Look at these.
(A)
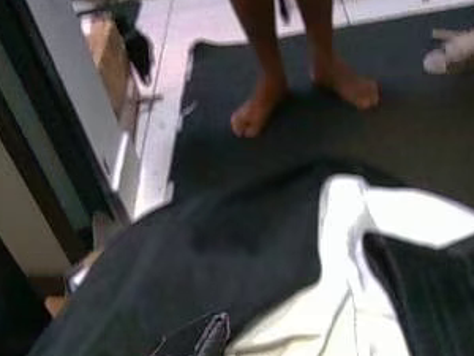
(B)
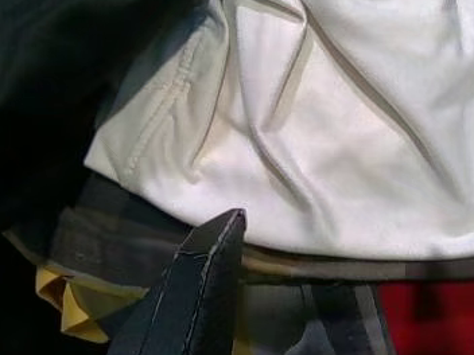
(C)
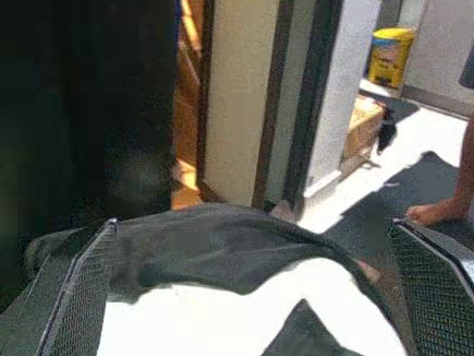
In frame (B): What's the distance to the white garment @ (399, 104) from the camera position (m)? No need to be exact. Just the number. 0.15
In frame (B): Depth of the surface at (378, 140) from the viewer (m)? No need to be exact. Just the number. 0.15
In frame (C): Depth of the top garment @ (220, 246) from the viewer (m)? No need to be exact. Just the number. 0.36
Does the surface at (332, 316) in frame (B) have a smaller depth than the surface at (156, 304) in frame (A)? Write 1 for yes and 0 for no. 1
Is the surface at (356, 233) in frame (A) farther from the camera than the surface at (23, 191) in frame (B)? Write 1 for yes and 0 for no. 1
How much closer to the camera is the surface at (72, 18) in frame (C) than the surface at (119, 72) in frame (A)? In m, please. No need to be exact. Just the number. 1.21
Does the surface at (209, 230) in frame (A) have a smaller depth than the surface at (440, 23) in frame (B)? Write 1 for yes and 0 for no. 0
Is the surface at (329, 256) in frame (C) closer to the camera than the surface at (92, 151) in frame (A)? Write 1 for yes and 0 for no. 1
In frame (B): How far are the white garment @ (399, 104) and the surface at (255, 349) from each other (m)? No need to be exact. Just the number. 0.09
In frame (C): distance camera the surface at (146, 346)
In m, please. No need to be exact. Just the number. 0.31
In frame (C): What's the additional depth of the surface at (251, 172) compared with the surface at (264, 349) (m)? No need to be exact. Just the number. 0.87
